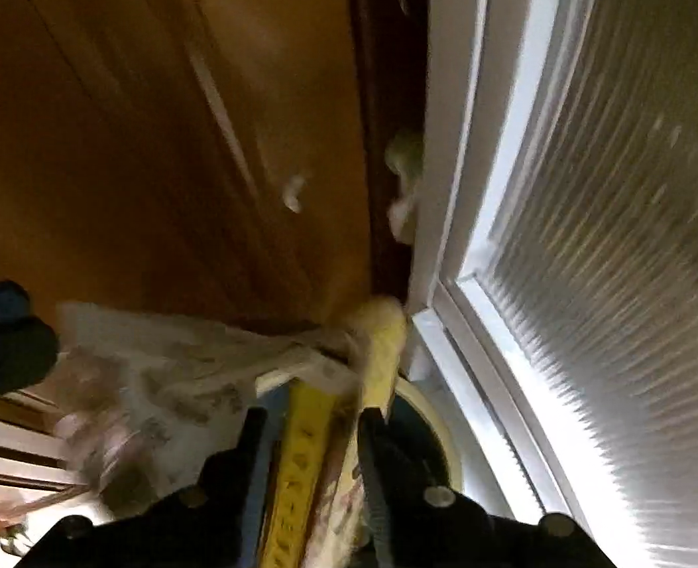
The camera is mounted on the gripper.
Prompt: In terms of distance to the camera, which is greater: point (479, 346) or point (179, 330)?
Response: point (479, 346)

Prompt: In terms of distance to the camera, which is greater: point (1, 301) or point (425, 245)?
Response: point (425, 245)

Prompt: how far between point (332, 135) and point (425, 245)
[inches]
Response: about 4.2 in

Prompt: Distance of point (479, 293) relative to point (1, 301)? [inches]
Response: about 10.3 in

